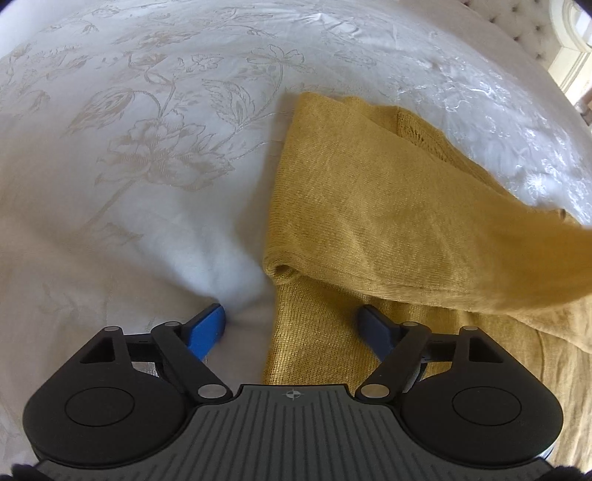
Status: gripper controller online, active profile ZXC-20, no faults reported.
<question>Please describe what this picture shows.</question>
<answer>A partly folded knitted garment lies on a pale, floral-patterned fabric surface, with a black two-fingered gripper with blue inner pads in the foreground.</answer>
<question>If I'm looking through this camera, how far away is point column 342, row 51? Reply in plain English.</question>
<answer>Depth: 25.6 cm.</answer>
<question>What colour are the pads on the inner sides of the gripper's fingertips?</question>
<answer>Blue</answer>
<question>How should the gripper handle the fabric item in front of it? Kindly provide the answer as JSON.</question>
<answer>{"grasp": "pinch a folded edge between the two fingers", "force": "gentle", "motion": "lift slowly and smoothly", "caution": "avoid snagging the fabric or catching the cover beneath it"}</answer>
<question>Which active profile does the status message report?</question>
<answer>ZXC-20</answer>
